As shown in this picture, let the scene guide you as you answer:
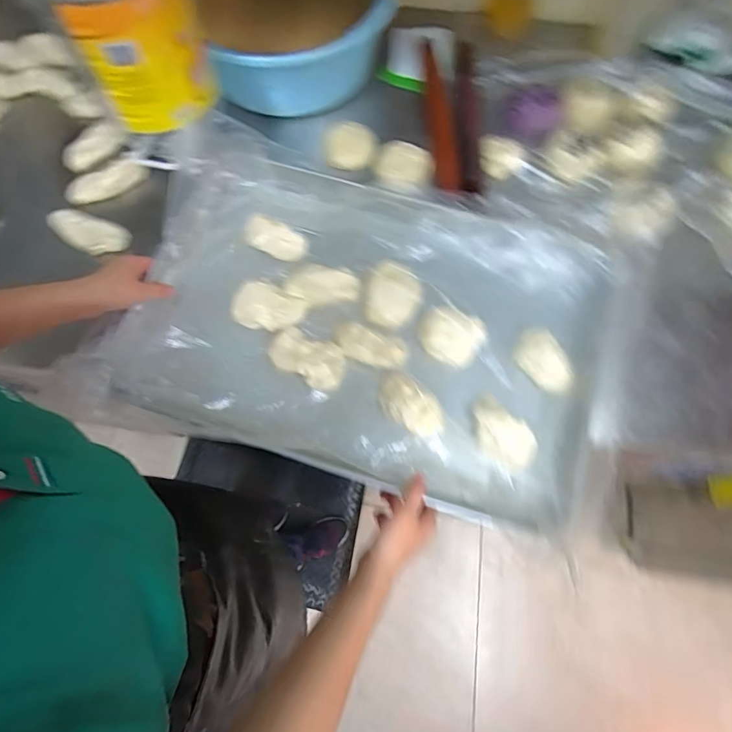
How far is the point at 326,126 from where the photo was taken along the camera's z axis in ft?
2.378

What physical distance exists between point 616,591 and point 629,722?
32.3cm

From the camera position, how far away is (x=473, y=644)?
1203 millimetres

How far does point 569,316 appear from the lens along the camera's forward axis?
1.877 feet

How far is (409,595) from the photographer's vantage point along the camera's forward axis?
1262mm

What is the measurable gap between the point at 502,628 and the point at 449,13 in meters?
1.534

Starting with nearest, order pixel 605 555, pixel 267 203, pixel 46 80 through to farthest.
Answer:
1. pixel 267 203
2. pixel 46 80
3. pixel 605 555

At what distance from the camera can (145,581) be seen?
0.279 meters

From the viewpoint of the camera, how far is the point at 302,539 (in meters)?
1.168

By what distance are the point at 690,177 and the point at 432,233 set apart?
389 mm

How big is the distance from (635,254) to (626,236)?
0.027m

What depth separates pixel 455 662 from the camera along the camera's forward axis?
118.7 centimetres

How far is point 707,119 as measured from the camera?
66.9 centimetres

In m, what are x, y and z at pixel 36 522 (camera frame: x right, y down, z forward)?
(-0.159, 0.076, 0.209)

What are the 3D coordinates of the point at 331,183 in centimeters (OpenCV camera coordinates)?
(-5.1, -27.6, 65.2)

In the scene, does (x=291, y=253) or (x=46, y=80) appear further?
(x=46, y=80)

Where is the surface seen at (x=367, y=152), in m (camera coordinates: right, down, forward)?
(0.004, -0.346, 0.695)

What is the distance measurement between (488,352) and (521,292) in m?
0.101

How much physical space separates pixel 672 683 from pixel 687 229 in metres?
1.270

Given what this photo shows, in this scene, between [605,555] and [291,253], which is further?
[605,555]

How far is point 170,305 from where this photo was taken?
23.24 inches

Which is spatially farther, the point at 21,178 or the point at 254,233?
the point at 21,178

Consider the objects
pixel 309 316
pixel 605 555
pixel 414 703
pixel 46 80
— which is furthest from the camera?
pixel 605 555
